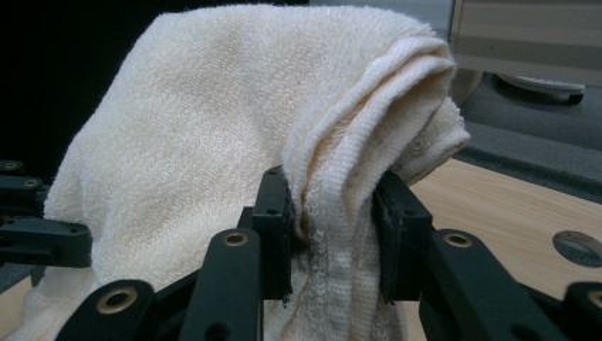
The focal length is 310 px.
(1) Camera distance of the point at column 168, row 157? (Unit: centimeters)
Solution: 11.2 centimeters
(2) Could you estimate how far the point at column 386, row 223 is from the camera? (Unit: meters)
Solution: 0.079 meters
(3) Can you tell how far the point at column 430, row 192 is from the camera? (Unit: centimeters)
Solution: 44.3 centimeters
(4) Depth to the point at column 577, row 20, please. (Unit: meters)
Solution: 1.001 meters
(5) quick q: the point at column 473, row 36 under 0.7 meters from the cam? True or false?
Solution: False
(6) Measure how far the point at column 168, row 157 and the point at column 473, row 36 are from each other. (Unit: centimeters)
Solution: 142.0 centimeters
